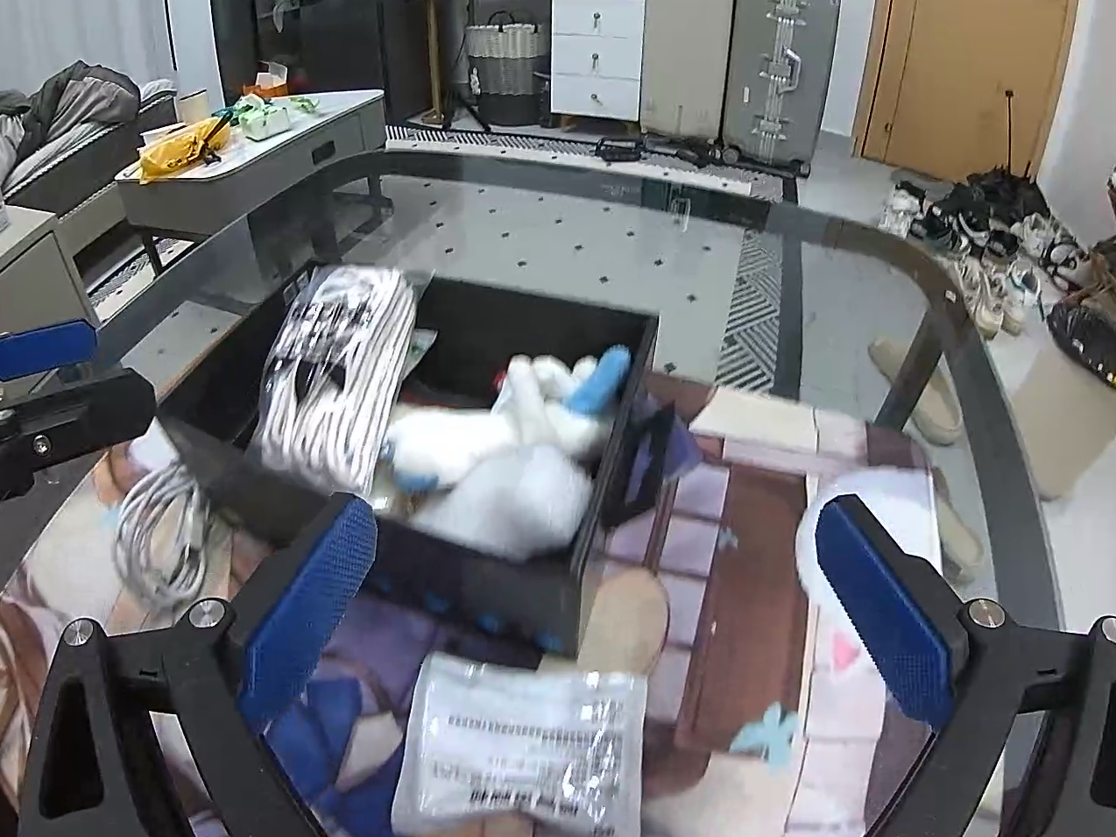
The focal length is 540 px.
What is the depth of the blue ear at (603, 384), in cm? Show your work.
True span: about 3.1 cm
Edge pixels: (578, 414), (630, 353)
Apparent span = sqrt((630 - 578)^2 + (414 - 353)^2) = 80 px
Depth = focal length * true span / apparent span = 540 * 3.1 / 80 = 20.9 cm
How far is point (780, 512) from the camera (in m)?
0.230
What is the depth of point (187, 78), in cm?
219.2
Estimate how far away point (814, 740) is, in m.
0.147
